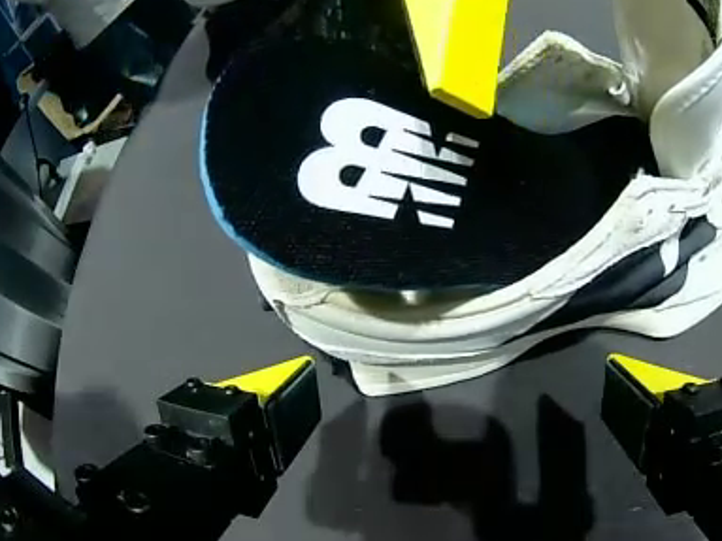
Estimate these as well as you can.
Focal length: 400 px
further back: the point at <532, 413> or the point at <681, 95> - the point at <532, 413>
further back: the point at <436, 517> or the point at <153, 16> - the point at <153, 16>
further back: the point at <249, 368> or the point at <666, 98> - the point at <249, 368>
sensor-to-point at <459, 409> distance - 0.182 meters
